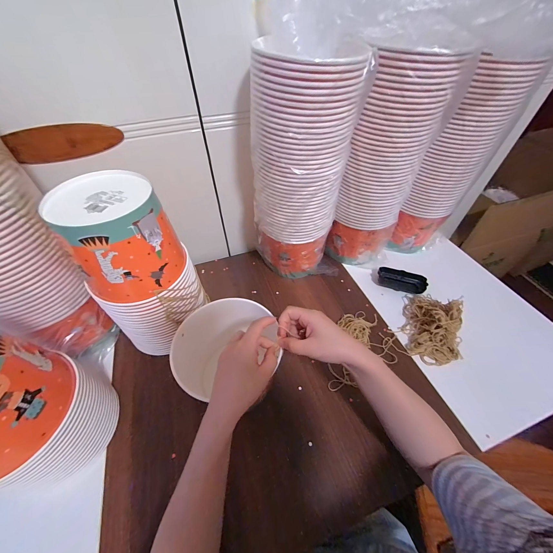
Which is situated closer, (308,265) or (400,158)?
(400,158)

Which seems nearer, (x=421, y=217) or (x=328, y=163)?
(x=328, y=163)

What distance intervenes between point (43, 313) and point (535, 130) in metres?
2.405

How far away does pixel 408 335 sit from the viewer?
532 millimetres

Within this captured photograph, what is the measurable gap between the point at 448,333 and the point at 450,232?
757mm

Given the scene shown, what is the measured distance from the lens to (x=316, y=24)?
0.314 m

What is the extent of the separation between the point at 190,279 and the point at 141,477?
31.3 cm

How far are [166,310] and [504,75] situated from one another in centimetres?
65.2

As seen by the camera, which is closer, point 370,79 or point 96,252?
point 96,252

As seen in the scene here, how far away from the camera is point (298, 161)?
38.9 centimetres

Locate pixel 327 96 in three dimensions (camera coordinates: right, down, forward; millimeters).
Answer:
(67, -233, 320)

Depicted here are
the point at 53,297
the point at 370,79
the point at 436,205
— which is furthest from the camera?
the point at 436,205

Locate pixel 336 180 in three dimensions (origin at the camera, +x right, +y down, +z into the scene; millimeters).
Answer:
(109, -173, 445)

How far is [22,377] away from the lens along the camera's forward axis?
0.276 metres

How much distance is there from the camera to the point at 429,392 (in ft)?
1.534

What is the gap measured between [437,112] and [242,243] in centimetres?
48.9

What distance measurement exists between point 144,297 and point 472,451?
22.95 inches

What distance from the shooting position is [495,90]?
0.399 metres

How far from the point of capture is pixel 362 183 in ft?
1.595

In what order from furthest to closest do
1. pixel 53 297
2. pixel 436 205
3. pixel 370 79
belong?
pixel 436 205
pixel 53 297
pixel 370 79

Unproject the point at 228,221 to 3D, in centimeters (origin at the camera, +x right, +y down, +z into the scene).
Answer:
(-12.2, -14.0, 63.0)

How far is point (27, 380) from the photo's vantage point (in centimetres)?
28.1

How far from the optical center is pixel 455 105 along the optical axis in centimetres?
40.8
